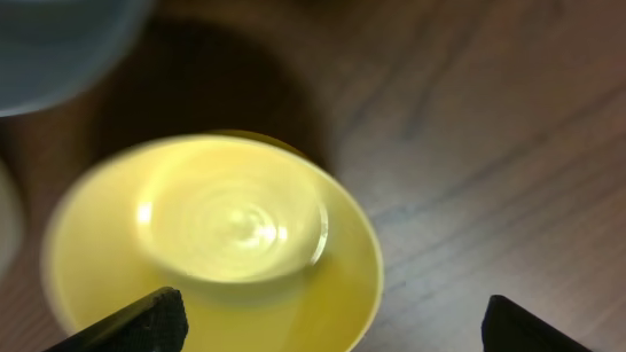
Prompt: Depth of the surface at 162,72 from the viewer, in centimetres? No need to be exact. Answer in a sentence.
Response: The surface at 162,72 lies at roughly 15 centimetres from the camera.

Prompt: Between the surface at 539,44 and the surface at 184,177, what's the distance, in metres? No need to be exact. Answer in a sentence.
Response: The straight-line distance between the surface at 539,44 and the surface at 184,177 is 0.17 metres.

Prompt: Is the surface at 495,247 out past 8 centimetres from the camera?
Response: yes

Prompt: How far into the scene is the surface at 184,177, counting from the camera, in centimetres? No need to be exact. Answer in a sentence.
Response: The range from the camera to the surface at 184,177 is 17 centimetres.

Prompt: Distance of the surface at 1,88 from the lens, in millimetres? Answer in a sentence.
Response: Looking through the camera, the surface at 1,88 is about 141 millimetres away.

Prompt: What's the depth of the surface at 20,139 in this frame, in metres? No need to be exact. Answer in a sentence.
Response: In camera coordinates, the surface at 20,139 has a depth of 0.16 metres.

